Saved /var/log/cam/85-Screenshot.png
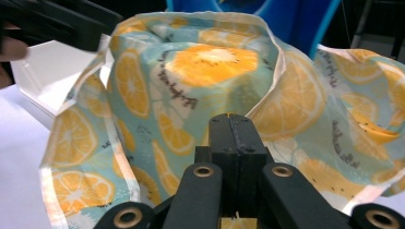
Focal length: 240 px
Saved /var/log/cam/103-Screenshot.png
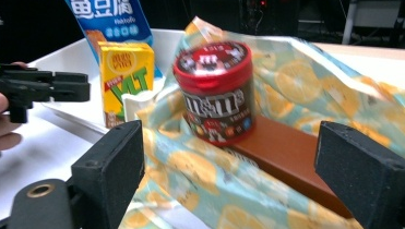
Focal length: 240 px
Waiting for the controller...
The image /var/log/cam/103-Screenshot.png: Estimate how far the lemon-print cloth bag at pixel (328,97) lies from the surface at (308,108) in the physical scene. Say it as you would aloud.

Twenty-three millimetres.

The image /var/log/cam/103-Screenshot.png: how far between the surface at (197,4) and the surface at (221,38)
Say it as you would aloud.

One thousand four hundred sixty-two millimetres.

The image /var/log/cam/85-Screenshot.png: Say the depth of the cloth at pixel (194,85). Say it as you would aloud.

One hundred forty-three millimetres.

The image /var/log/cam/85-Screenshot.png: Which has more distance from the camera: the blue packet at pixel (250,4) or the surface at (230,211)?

The blue packet at pixel (250,4).

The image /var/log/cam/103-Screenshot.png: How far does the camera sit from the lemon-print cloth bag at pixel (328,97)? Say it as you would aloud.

Two hundred thirty-eight millimetres.

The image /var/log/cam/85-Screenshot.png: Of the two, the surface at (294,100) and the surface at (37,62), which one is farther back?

The surface at (37,62).

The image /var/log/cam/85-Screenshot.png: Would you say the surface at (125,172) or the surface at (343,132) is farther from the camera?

The surface at (125,172).

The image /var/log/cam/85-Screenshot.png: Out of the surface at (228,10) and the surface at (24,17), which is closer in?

The surface at (24,17).

